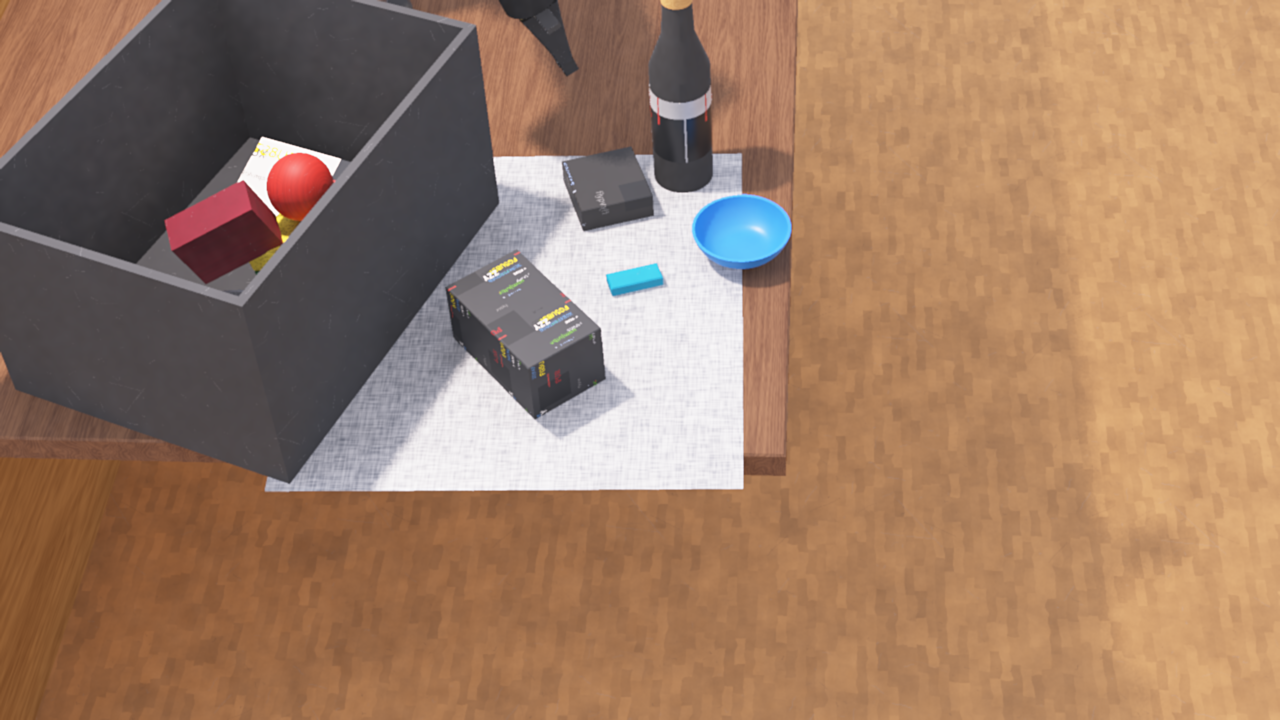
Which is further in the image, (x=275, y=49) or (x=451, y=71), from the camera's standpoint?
(x=275, y=49)

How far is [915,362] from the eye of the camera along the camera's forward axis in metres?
2.726

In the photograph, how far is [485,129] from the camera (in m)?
1.907

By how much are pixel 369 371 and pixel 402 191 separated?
6.73 inches

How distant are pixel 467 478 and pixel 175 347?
27.5cm

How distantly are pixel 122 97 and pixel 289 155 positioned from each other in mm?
171

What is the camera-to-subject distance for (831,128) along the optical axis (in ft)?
10.113

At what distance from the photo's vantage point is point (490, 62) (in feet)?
7.041

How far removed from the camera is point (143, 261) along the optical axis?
6.381 feet

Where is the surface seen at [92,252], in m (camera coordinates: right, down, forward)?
(-0.453, -0.089, 1.634)

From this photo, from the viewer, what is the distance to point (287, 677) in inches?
94.87

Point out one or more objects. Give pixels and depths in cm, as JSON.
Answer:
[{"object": "block", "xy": [634, 279], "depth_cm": 188.2}, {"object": "bowl", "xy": [741, 231], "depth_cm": 193.3}]

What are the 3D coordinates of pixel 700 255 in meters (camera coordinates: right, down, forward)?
(0.059, -0.102, 1.918)

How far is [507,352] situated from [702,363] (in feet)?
0.614

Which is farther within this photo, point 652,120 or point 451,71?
point 652,120

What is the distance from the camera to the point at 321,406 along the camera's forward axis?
175.3cm

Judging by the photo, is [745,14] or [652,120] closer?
[652,120]

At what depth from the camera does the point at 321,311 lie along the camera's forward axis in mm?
1705
